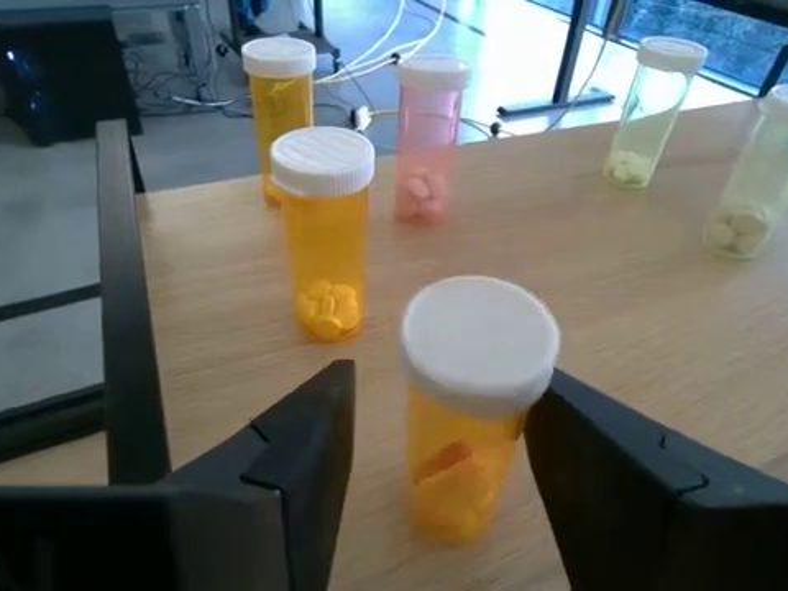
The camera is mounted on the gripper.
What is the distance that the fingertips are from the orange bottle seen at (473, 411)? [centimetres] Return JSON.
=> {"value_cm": 2.5}
